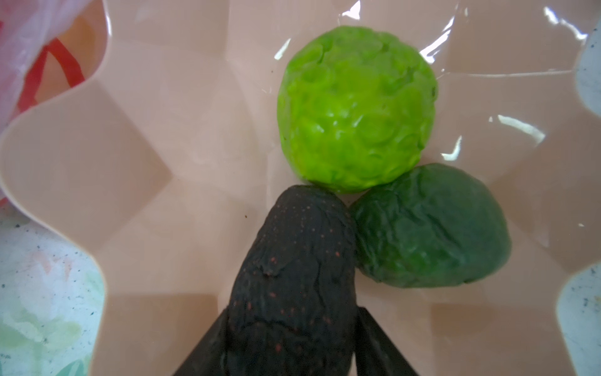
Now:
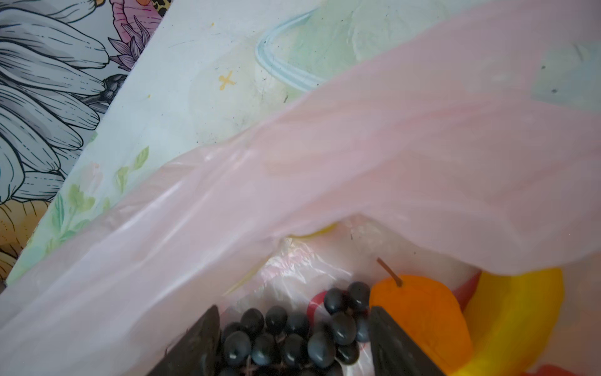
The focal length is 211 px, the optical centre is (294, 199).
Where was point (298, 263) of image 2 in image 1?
out of view
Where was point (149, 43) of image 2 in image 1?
out of view
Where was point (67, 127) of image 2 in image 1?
out of view
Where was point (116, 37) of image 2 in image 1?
out of view
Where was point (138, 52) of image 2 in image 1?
out of view
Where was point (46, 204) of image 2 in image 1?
out of view
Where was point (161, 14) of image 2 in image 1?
out of view
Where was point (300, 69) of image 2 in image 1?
out of view
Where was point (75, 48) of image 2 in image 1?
out of view
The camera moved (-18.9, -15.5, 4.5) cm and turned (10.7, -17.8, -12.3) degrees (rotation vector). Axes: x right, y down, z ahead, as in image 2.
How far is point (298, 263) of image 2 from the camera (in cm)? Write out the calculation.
In image 1: out of view, so can't triangulate
Depth by eye ≈ 18.2 cm
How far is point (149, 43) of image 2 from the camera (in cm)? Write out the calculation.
In image 1: out of view, so can't triangulate
Depth by eye ≈ 28.6 cm
